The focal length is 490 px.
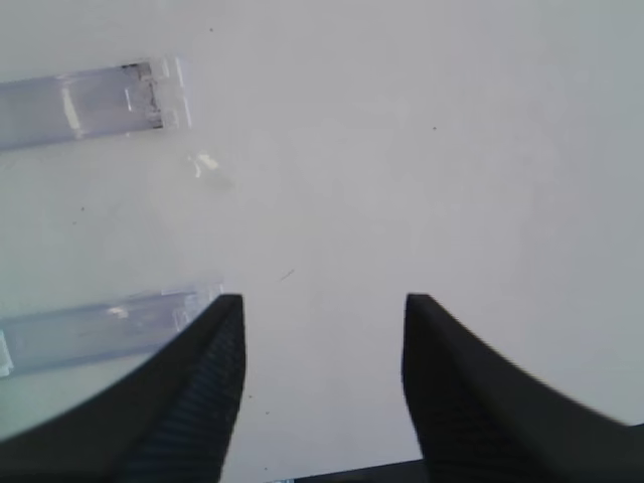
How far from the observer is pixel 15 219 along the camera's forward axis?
0.883 feet

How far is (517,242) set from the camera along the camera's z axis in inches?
11.41

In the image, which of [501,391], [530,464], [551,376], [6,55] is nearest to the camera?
[530,464]

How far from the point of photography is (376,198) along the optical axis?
279mm

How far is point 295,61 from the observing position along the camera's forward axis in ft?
0.859

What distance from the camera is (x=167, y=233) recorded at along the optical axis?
27.6 cm

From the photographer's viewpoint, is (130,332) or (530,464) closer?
(530,464)

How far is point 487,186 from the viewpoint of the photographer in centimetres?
28.2

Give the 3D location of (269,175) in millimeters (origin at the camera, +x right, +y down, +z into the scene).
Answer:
(-31, -28, 273)

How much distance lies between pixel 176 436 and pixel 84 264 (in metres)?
0.236

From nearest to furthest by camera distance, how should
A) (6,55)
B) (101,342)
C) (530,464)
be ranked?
(530,464), (6,55), (101,342)

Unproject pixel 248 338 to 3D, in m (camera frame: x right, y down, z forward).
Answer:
(-0.045, 0.067, 0.291)

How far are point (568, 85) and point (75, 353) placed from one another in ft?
1.039

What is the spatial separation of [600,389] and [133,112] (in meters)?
0.322

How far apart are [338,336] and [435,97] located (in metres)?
0.149

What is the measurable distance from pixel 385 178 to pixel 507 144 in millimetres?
71

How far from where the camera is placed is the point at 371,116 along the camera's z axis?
27.0cm

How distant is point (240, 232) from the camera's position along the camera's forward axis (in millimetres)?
278

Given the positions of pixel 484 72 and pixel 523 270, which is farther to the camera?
pixel 523 270

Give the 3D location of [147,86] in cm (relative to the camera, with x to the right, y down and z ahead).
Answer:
(-9.3, -7.3, 25.9)

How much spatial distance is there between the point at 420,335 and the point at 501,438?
0.137 ft

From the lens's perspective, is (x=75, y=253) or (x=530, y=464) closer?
(x=530, y=464)

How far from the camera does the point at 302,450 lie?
306 mm
